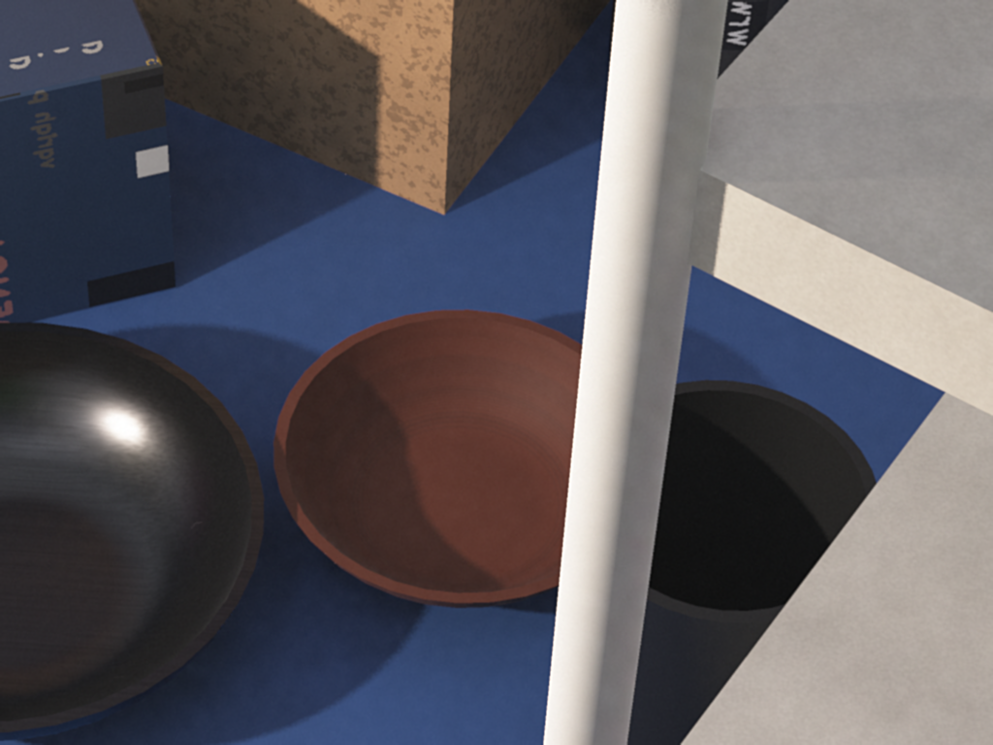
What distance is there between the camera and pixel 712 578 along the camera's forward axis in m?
0.700

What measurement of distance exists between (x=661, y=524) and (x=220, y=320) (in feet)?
0.553

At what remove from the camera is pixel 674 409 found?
0.660 m

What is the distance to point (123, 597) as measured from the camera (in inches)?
28.84

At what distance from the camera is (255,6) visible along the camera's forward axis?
2.651 ft

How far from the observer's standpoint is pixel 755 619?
24.29 inches

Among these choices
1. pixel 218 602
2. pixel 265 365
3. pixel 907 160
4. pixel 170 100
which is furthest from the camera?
pixel 170 100

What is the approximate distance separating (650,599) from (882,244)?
0.944 ft

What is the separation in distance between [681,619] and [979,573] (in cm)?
11.0

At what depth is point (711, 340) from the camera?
80.2 centimetres

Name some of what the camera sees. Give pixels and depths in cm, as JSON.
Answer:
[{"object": "bowl", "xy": [436, 456], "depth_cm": 76.6}]

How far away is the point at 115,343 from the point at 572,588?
0.364 meters

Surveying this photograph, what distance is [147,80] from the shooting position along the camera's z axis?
74.5 centimetres

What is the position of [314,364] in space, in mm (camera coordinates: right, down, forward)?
(-47, -2, 757)

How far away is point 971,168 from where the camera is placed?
0.347 m

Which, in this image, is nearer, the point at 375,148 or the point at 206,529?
the point at 206,529

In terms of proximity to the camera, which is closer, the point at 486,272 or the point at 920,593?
the point at 920,593

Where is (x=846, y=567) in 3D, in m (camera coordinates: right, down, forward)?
(0.062, 0.034, 0.520)
